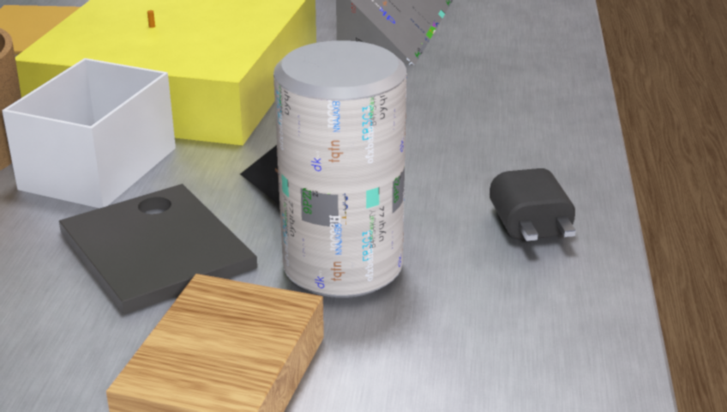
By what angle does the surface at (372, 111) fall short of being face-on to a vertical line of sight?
90°.

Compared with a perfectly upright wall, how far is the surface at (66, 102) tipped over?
0°.

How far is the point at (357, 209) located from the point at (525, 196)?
4.7 inches.

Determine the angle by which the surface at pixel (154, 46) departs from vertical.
90°.

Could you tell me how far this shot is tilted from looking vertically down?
59°.

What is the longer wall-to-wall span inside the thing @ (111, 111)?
3.2 inches.

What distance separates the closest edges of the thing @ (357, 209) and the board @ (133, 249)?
0.6 inches.

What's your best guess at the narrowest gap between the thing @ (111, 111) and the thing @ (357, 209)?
4.9 inches.

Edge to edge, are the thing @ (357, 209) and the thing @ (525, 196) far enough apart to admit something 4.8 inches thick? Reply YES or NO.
NO.

